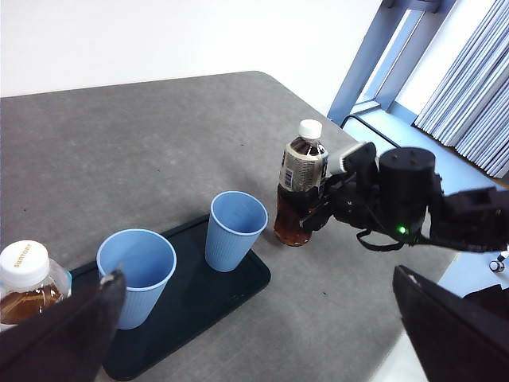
The vertical direction in the picture that takes the tray located at [200, 294] to the dark tea bottle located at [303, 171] is up.
Increasing the gripper's distance from the dark tea bottle requires a lateral move to the left.
direction to move the tray located at [200, 294] to reach the dark tea bottle, left or right: right
